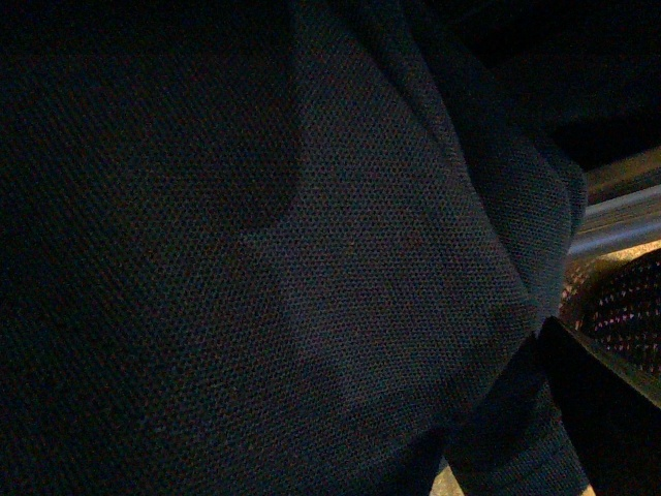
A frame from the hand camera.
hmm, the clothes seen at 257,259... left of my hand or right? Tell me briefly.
The clothes seen at 257,259 is positioned to the gripper's left.
